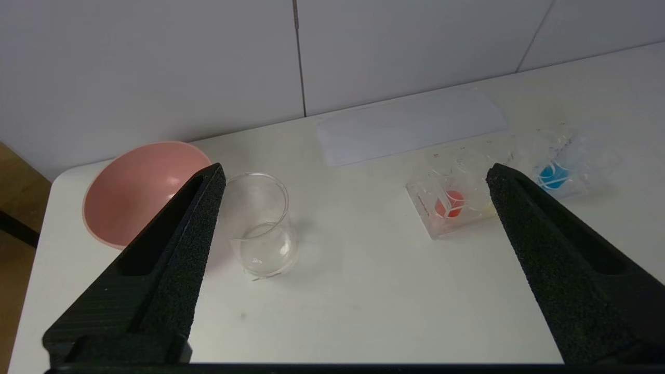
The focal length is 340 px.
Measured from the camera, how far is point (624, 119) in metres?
0.539

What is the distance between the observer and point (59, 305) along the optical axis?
15.23 inches

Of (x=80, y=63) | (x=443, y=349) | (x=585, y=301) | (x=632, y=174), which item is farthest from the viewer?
(x=632, y=174)

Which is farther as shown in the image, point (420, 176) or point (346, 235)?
point (420, 176)

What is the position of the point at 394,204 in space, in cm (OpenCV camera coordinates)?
(8.9, 2.8, 45.7)

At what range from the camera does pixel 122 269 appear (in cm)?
7.4

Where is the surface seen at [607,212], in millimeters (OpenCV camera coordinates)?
(372, 37, 444)

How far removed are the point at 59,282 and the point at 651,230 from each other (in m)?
0.746

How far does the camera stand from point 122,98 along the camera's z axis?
17.24 inches

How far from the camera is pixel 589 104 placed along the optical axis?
55.9 centimetres

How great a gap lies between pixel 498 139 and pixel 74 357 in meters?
0.561

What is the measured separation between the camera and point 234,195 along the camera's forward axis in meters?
0.373

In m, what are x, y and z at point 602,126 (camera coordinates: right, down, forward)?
(0.438, -0.093, 0.531)

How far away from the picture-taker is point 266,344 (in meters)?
0.362

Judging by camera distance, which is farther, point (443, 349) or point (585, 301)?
point (443, 349)

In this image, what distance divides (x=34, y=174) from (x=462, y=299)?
5.925 ft

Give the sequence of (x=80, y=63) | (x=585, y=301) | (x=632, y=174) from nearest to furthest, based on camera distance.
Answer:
(x=585, y=301) < (x=80, y=63) < (x=632, y=174)

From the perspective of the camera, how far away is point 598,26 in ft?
1.898

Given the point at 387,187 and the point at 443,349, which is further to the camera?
the point at 387,187

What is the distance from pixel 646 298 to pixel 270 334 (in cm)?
35.6

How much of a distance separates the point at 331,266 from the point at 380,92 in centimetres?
30.7

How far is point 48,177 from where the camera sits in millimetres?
503

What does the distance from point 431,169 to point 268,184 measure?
191 mm
